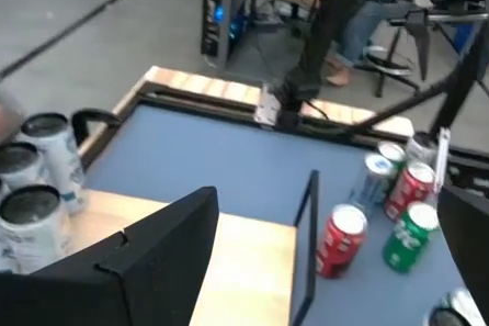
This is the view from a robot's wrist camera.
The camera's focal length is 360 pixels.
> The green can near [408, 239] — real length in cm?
13.0
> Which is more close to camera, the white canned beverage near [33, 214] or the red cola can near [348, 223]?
white canned beverage
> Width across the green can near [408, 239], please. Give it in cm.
5.5
